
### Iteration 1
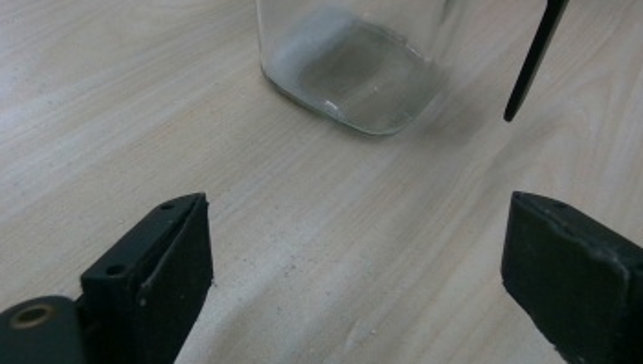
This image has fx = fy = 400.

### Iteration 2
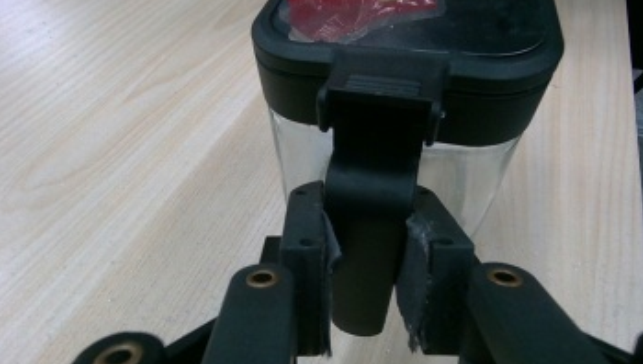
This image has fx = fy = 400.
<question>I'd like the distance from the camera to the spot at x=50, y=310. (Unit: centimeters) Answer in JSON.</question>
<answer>{"result_cm": 15}</answer>
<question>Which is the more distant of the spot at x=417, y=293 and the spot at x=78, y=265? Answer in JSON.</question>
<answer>{"result": "spot at x=78, y=265"}</answer>
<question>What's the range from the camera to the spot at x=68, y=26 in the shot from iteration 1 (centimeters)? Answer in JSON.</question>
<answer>{"result_cm": 19}</answer>
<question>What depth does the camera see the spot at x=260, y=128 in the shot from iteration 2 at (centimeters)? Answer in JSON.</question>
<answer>{"result_cm": 21}</answer>
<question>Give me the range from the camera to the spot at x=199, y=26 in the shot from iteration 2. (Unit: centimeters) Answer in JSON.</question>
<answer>{"result_cm": 28}</answer>
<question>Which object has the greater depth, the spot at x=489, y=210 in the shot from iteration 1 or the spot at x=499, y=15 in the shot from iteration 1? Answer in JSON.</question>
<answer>{"result": "spot at x=499, y=15 in the shot from iteration 1"}</answer>
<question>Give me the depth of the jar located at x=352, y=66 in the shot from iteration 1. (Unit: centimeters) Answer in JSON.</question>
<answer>{"result_cm": 18}</answer>
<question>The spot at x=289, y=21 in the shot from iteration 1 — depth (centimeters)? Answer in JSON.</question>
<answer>{"result_cm": 20}</answer>
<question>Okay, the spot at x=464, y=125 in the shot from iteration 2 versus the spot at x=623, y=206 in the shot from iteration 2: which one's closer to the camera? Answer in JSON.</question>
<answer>{"result": "spot at x=464, y=125 in the shot from iteration 2"}</answer>
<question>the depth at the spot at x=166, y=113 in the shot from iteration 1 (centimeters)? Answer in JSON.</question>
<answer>{"result_cm": 17}</answer>
